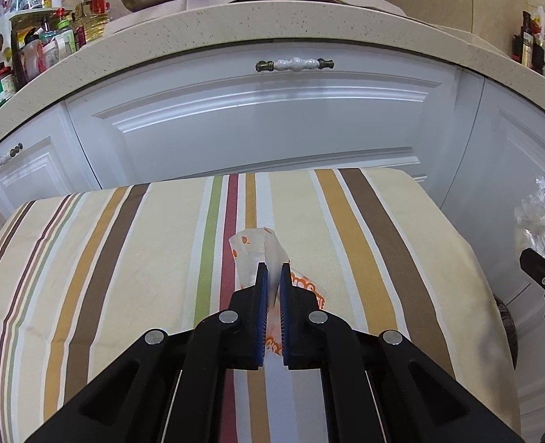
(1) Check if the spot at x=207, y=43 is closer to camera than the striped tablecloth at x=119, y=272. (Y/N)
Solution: N
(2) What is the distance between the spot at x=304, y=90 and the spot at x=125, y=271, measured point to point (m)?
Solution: Around 0.357 meters.
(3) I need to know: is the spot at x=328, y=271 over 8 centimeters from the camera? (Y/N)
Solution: Y
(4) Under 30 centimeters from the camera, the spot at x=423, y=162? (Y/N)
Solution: N
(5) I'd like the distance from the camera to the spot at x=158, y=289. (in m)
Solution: Close to 0.184 meters.
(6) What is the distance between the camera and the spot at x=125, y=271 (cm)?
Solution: Roughly 19.7 centimeters.
